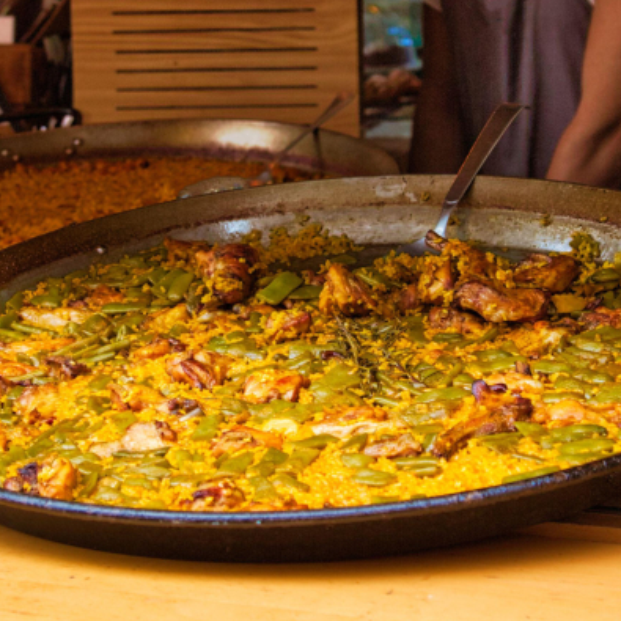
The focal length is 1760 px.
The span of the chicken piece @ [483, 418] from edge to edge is 0.03 meters.
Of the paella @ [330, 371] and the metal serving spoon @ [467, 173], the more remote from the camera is the metal serving spoon.
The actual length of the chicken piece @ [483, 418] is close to 0.07 meters.
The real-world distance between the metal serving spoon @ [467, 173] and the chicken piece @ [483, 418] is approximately 0.37 meters.
